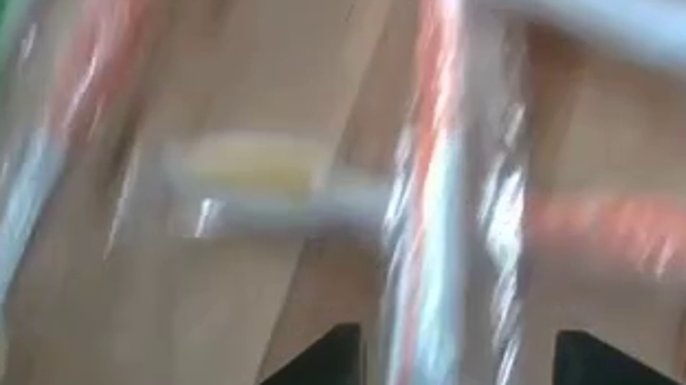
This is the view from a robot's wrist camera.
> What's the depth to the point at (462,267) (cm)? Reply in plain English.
It's 12.9cm away.
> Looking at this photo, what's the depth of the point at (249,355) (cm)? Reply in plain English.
It's 13.0cm away.
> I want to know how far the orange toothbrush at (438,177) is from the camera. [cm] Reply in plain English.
Maybe 13.2cm.
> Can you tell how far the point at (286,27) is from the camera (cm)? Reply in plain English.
Maybe 15.0cm.
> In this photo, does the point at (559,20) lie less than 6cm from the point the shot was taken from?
no
